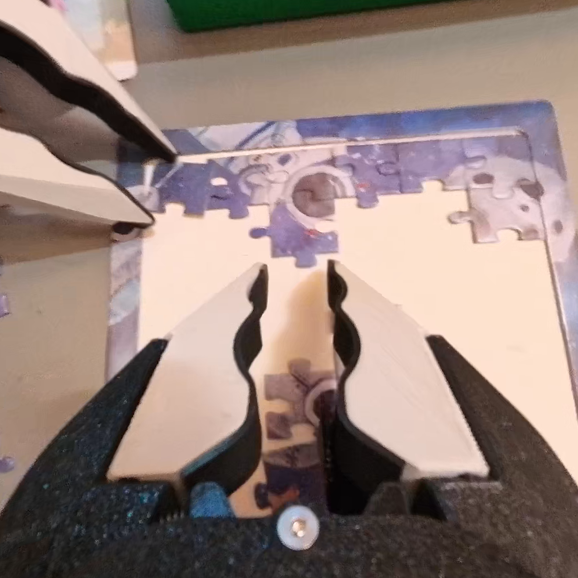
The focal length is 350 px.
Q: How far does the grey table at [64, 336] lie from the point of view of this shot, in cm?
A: That's 16.9cm.
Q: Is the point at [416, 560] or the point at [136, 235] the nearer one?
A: Going with the point at [416, 560].
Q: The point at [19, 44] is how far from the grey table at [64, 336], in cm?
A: Somewhere around 11.5cm.
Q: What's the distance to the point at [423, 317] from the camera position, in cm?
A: Looks like 15.6cm.
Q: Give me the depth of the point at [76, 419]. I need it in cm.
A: It's about 7.3cm away.
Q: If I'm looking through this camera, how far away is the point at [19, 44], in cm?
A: That's 13.5cm.
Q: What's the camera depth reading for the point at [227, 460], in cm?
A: It's about 6.8cm away.
